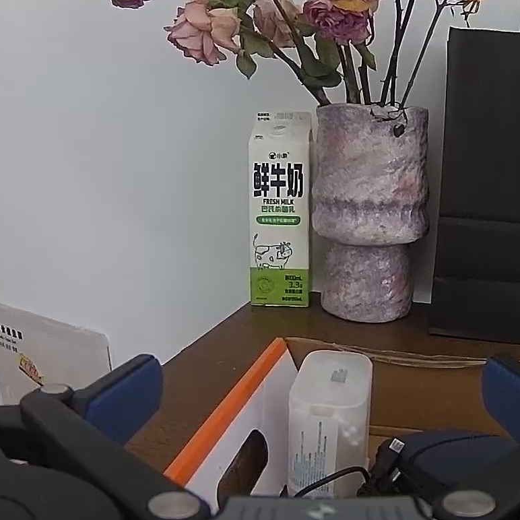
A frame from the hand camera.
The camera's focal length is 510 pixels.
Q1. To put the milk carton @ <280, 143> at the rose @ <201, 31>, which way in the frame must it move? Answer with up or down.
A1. Up

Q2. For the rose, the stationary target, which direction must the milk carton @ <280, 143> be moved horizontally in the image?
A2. Left

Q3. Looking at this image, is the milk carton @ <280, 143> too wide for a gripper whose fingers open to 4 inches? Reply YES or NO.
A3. NO

